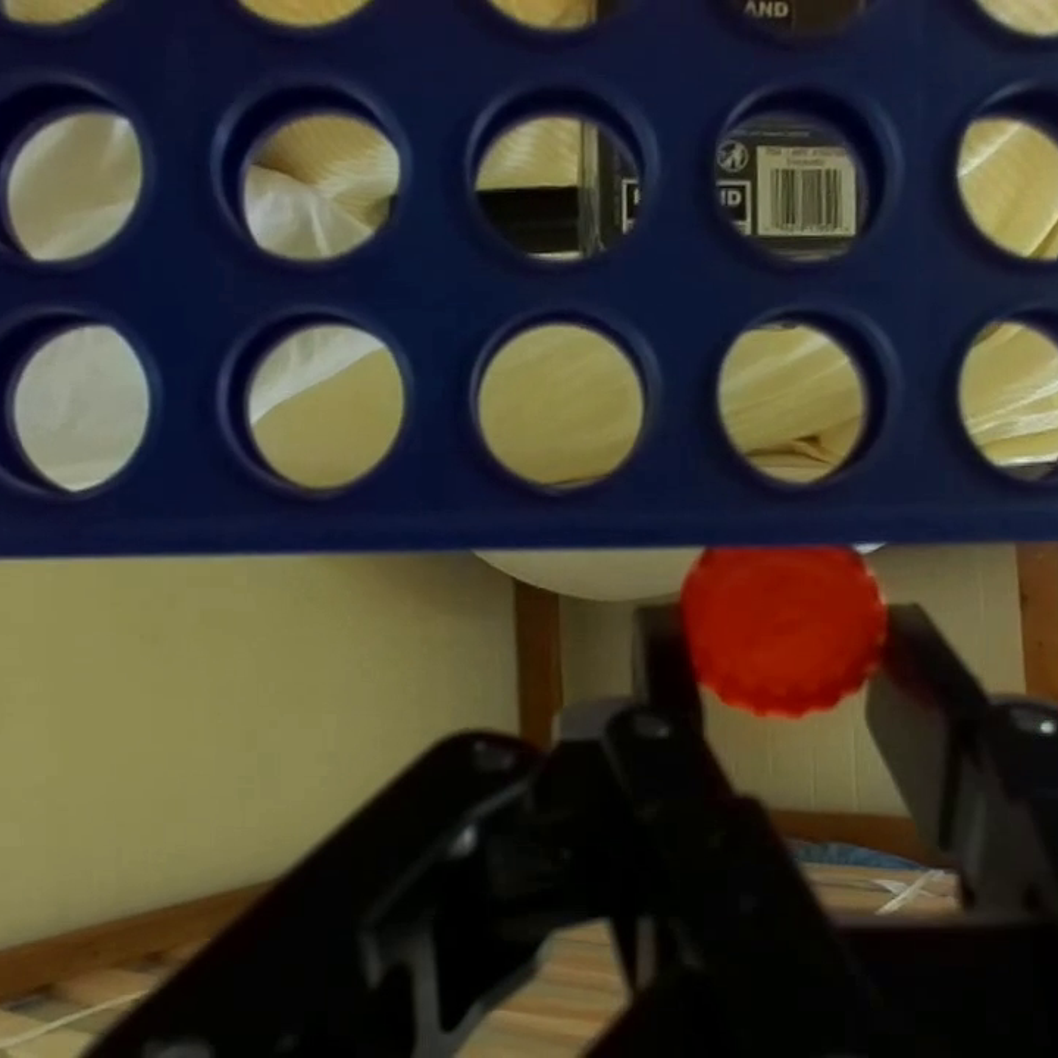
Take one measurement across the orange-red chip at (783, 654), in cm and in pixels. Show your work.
True size ≈ 2.5 cm
Opposite edges: (783, 548), (783, 714)
Size in pixels = 714 − 548 = 166 px
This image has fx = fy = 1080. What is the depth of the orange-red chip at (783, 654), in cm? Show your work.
Distance = focal length × true size / size in pixels = 1080 × 2.5 / 166 = 16.3 cm
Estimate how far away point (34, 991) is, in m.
1.282
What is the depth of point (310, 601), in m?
1.810
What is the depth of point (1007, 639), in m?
1.752
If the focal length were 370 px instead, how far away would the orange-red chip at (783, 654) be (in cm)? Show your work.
Distance = focal length × true size / size in pixels = 370 × 2.5 / 166 = 5.6 cm
